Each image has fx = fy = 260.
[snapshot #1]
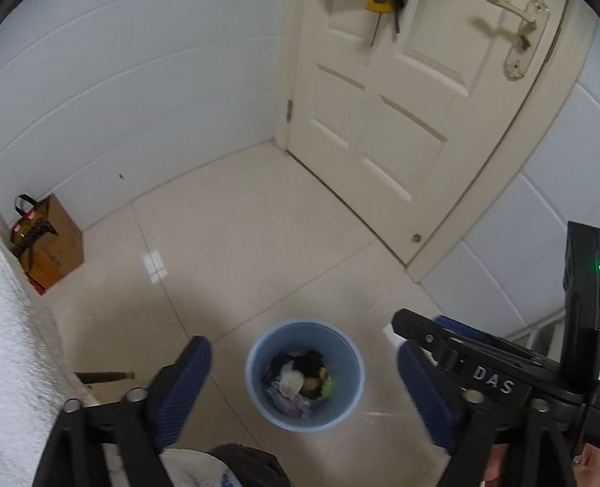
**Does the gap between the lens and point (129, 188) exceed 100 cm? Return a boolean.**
false

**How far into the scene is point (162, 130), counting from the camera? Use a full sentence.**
By my estimate, point (162, 130) is 54.1 cm from the camera.

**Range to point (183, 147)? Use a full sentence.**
The distance between the camera and point (183, 147) comes out to 60.5 cm.

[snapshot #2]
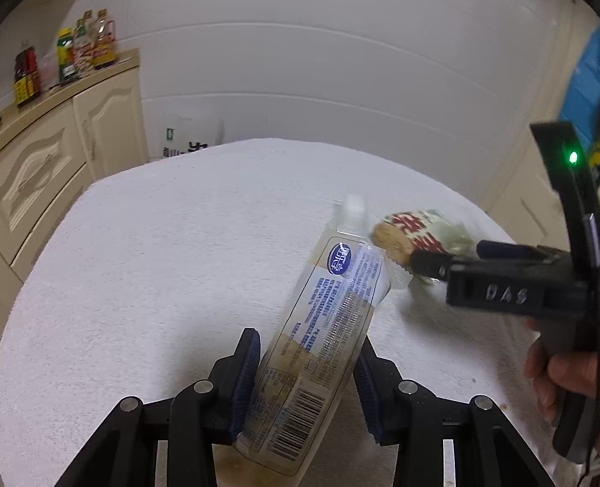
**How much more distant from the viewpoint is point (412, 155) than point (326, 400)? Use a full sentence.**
The distance from the camera to point (412, 155) minus the distance to point (326, 400) comes out to 78.4 cm.

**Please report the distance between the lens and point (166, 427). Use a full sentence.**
Point (166, 427) is at a depth of 5.6 cm.

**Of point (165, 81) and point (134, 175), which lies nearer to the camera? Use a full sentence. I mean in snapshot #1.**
Of the two, point (165, 81) and point (134, 175), the one nearest the camera is point (165, 81).

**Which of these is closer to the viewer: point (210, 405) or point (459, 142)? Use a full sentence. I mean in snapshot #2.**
Measured from the camera, the closer of point (210, 405) and point (459, 142) is point (210, 405).

